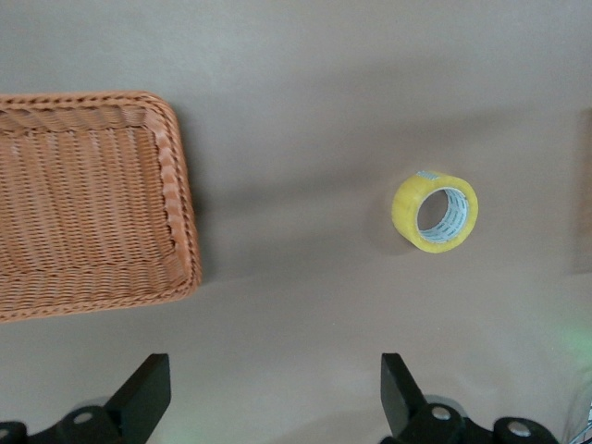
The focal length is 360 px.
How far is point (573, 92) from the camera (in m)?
0.530
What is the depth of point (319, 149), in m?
0.482
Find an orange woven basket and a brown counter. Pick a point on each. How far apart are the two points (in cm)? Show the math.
Orange woven basket: at (177, 194), depth ≈ 40.4 cm
Brown counter: at (305, 111), depth ≈ 46.4 cm
Gap across the image ≈ 18.5 cm
Depth gap = 46.4 - 40.4 = 6.0 cm
Distance = √(gap across the image² + depth gap²) = √(18.5² + 6.0²) = 19.4 cm
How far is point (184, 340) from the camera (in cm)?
52.9
